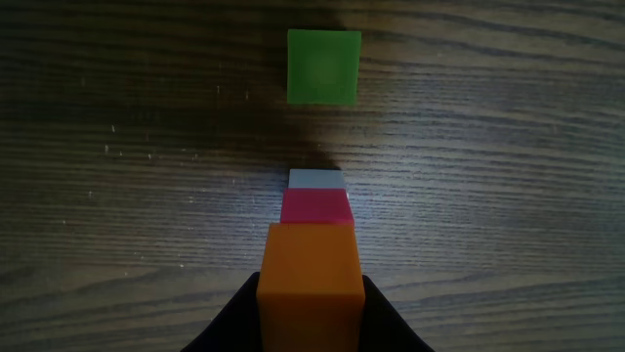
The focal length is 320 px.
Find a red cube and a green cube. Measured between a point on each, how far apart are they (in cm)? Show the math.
Red cube: pixel (317, 206), depth ≈ 11.7 cm
Green cube: pixel (323, 66), depth ≈ 11.6 cm
Gap across the image ≈ 5.1 cm
Depth gap = 11.7 − 11.6 = 0.1 cm
Straight-line distance = √(gap across the image² + depth gap²) = √(5.1² + 0.1²) = 5.1 cm
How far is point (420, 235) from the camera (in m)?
0.17
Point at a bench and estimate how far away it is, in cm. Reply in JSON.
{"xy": [508, 147], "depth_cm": 15.7}
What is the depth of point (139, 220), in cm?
16.8
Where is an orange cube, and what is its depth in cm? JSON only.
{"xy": [310, 268], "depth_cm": 8.0}
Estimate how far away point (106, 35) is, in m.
0.14
